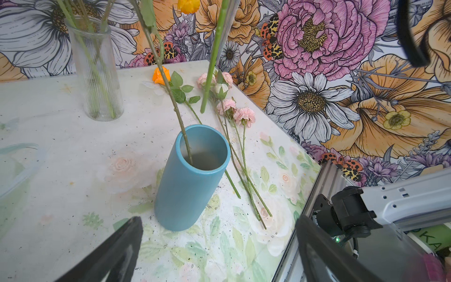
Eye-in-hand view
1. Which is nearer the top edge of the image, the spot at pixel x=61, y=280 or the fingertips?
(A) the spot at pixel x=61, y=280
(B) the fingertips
B
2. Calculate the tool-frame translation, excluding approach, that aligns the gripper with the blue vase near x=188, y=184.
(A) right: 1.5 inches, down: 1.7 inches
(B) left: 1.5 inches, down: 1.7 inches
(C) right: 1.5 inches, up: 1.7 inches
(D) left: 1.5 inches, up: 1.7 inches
B
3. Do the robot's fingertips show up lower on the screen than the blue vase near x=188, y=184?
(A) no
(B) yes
B
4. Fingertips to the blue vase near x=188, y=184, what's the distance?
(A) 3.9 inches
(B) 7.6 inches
A
